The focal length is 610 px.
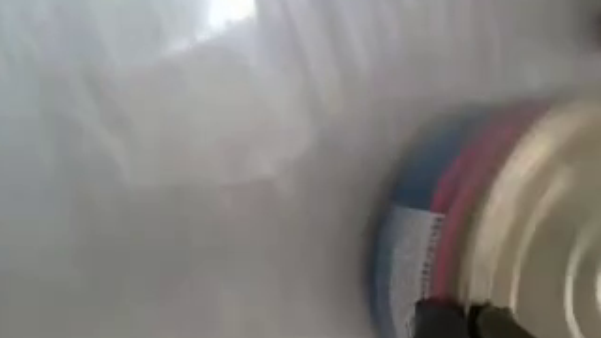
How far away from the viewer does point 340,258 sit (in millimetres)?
114

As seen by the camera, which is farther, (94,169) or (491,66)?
(491,66)

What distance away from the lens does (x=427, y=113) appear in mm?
117

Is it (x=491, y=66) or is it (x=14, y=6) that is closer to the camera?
(x=14, y=6)

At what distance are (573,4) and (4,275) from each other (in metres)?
0.119

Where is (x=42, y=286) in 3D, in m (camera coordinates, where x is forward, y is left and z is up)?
(0.098, 0.038, -0.018)

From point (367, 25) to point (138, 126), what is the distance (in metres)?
0.043

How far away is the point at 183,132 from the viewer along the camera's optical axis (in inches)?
4.06

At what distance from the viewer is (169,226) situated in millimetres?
104

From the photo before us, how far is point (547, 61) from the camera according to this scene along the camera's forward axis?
12.6 centimetres

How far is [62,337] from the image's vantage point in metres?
0.100

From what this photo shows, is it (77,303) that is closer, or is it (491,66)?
(77,303)

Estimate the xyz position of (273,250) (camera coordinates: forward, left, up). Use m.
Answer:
(0.109, 0.004, -0.015)

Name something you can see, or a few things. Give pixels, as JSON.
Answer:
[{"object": "loose gold-lid tin", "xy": [588, 263]}]

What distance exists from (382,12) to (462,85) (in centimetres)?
2.2

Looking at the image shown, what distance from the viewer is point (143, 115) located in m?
0.101

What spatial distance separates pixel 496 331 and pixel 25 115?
0.248ft

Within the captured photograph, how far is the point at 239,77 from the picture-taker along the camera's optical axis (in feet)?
0.345
